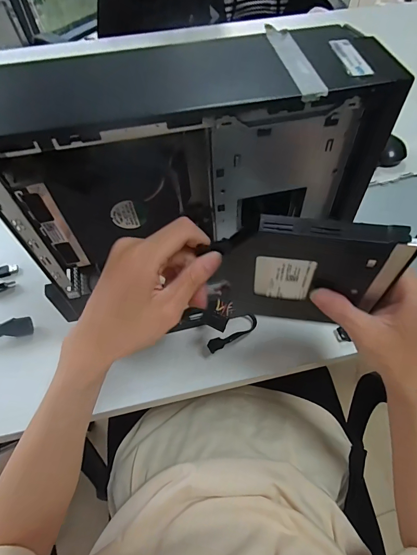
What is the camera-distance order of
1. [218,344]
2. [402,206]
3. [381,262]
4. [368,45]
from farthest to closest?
[402,206] → [218,344] → [368,45] → [381,262]

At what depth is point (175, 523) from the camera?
35.3cm

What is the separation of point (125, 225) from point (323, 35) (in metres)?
0.23

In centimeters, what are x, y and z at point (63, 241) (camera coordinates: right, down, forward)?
(-12.9, -2.8, 32.1)

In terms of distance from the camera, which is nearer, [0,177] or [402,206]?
[0,177]

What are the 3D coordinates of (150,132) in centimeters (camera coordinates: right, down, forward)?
(-3.8, -9.5, 24.8)

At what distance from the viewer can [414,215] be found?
562 millimetres

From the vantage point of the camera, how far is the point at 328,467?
1.403ft

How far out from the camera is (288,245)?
0.794 ft

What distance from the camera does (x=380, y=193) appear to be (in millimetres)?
597

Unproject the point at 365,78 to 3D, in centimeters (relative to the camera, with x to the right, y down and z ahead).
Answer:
(11.4, -13.8, 25.4)

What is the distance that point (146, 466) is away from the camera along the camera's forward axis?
449 mm

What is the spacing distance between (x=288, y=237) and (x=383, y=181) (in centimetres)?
48.7

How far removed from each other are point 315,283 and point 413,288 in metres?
0.08

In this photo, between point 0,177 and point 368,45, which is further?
point 368,45

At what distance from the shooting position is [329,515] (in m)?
0.38

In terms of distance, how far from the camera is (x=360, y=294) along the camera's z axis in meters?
0.27

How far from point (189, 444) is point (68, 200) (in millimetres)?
348

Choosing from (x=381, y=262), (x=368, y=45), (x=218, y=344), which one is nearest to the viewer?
(x=381, y=262)

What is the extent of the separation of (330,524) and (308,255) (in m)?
0.36

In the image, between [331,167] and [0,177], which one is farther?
[331,167]

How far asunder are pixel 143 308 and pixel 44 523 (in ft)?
0.81

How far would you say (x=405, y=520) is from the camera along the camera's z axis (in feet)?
1.05
